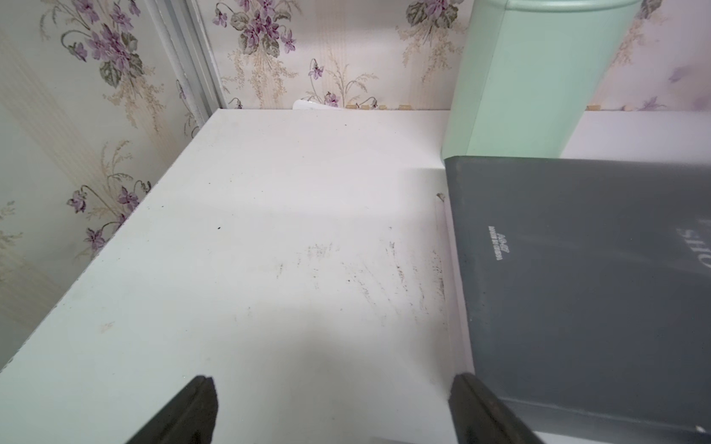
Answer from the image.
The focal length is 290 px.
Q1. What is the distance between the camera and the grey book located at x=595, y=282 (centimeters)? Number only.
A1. 17

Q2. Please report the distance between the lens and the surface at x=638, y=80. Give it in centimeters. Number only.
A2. 39

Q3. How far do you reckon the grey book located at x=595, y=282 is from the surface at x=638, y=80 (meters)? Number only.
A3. 0.38

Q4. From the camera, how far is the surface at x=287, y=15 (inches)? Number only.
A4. 15

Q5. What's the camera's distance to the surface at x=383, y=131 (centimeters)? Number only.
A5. 36

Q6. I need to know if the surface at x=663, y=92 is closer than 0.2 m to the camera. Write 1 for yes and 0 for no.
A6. 0

